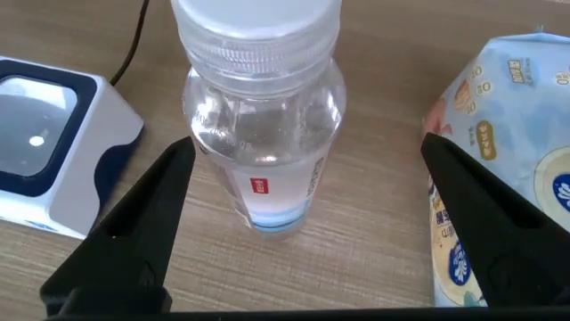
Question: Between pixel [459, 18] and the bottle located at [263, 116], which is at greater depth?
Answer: pixel [459, 18]

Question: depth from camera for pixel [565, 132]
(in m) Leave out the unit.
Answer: 0.158

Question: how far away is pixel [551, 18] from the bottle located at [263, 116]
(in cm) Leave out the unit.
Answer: 40.5

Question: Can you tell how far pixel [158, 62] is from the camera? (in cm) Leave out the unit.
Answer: 29.1

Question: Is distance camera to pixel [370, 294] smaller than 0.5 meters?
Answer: Yes.

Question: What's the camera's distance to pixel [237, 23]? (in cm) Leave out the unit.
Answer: 6.4

